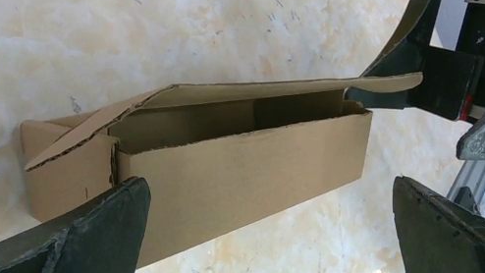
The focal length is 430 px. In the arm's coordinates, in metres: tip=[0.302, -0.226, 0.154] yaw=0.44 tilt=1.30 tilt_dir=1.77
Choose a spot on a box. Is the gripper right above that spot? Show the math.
Box: at (237, 147)
Spot straight below the gripper: (204, 203)
Error right in the image ≈ 0.010 m
Error up in the image ≈ 0.024 m
Image right, in the arm's axes = (cos(yaw), sin(yaw)) = (cos(0.44), sin(0.44)) = (0.905, 0.426)
Image up, in the arm's axes = (-sin(yaw), cos(yaw)) = (-0.426, 0.905)
Move = error right × image right + error up × image up = 0.010 × (0.905, 0.426) + 0.024 × (-0.426, 0.905) = (-0.001, 0.026) m
Target = tip + move = (0.302, -0.226) + (-0.001, 0.026) = (0.301, -0.200) m
Length of the move = √((-0.001)² + 0.026²) = 0.026 m
Lined up (within 0.02 m)? 0.026 ≥ 0.02, so no
